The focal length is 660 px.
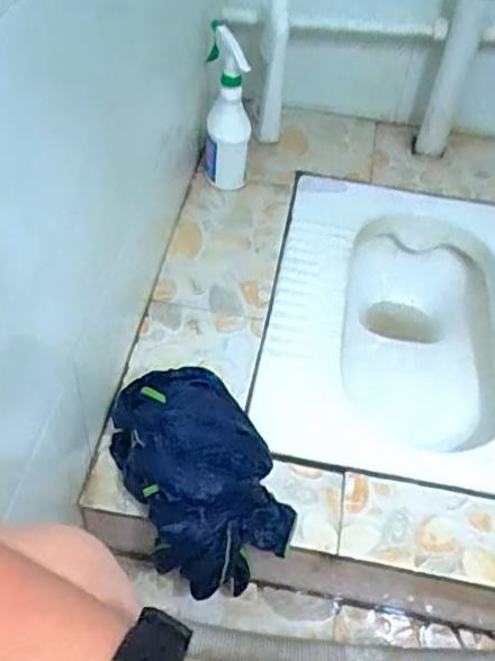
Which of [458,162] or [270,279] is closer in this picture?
[270,279]

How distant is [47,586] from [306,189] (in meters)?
0.907

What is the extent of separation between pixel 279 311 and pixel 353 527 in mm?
313

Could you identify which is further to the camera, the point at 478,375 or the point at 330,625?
the point at 478,375

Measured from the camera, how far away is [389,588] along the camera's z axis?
0.722 m

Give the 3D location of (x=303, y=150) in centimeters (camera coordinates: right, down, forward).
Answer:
(9.0, -29.2, 108.0)

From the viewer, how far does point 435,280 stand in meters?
1.042

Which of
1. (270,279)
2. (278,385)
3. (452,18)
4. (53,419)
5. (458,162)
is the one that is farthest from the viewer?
(458,162)

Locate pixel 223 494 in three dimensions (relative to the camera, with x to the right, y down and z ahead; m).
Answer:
(-0.022, 0.150, 0.604)

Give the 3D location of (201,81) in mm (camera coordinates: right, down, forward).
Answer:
(-67, -363, 969)

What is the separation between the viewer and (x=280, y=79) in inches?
41.33

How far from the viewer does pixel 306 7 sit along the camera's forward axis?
1.143m

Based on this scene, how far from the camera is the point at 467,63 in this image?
3.460 ft

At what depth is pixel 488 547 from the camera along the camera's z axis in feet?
2.206

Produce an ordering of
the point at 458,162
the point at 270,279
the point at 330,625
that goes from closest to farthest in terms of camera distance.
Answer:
1. the point at 330,625
2. the point at 270,279
3. the point at 458,162

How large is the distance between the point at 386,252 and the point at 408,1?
0.553 meters

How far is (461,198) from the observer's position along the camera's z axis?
1.095m

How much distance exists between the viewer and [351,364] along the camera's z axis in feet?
2.907

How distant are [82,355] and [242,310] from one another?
26.6cm

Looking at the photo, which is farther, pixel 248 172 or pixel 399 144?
pixel 399 144

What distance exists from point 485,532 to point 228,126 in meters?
0.638

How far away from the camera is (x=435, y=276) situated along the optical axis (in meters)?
1.044

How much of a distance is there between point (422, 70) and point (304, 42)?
0.786ft
